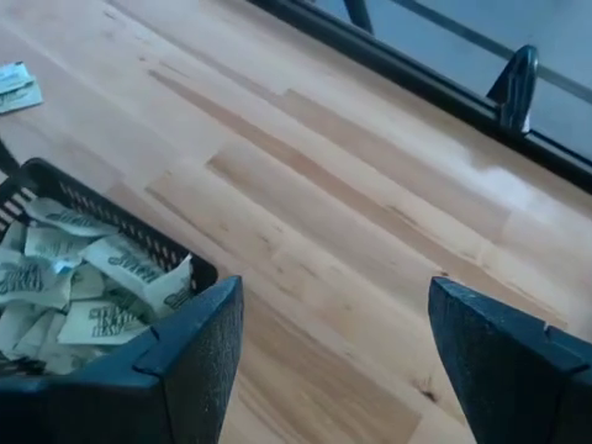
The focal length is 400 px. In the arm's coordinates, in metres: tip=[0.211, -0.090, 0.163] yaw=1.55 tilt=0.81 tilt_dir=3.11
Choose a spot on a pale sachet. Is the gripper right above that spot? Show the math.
Pale sachet: at (46, 210)
Spot straight below the gripper: (318, 365)
Gap right in the image ≈ -0.184 m
Gap up in the image ≈ 0.092 m
Image right, in the arm's axes = (cos(yaw), sin(yaw)) = (cos(1.55), sin(1.55)) = (0.021, 1.000)
Image up, in the arm's axes = (-sin(yaw), cos(yaw)) = (-1.000, 0.021)
Move = gap right × image right + gap up × image up = -0.184 × (0.021, 1.000) + 0.092 × (-1.000, 0.021) = (-0.096, -0.182) m
Goal = tip + move = (0.211, -0.090) + (-0.096, -0.182) = (0.115, -0.272) m
Distance to move = √((-0.096)² + (-0.182)²) = 0.206 m
Lined up (within 0.02 m)? 0.206 ≥ 0.02, so no
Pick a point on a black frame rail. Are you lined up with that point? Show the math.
Black frame rail: at (496, 112)
Spot straight below the gripper: (318, 365)
Gap right in the image ≈ 0.164 m
Gap up in the image ≈ 0.217 m
Image right, in the arm's axes = (cos(yaw), sin(yaw)) = (cos(1.55), sin(1.55)) = (0.021, 1.000)
Image up, in the arm's axes = (-sin(yaw), cos(yaw)) = (-1.000, 0.021)
Move = gap right × image right + gap up × image up = 0.164 × (0.021, 1.000) + 0.217 × (-1.000, 0.021) = (-0.214, 0.169) m
Goal = tip + move = (0.211, -0.090) + (-0.214, 0.169) = (-0.003, 0.079) m
Distance to move = √((-0.214)² + 0.169²) = 0.273 m
Lined up (within 0.02 m)? 0.273 ≥ 0.02, so no
